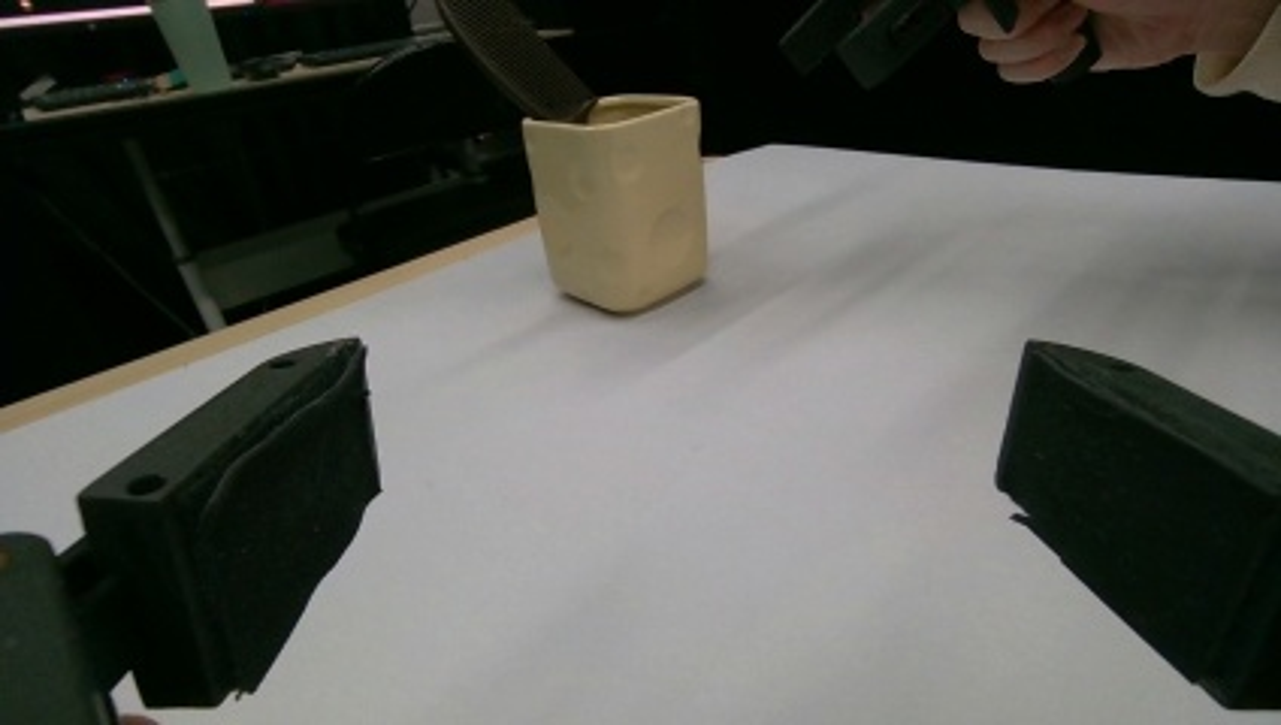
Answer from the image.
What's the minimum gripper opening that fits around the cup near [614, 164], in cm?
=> That'd be about 9.8 cm.
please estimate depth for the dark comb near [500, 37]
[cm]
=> Looks like 36.0 cm.
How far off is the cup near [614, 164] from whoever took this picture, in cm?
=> I'd say 34.3 cm.
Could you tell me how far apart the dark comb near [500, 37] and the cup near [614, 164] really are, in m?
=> Straight line: 0.101 m.
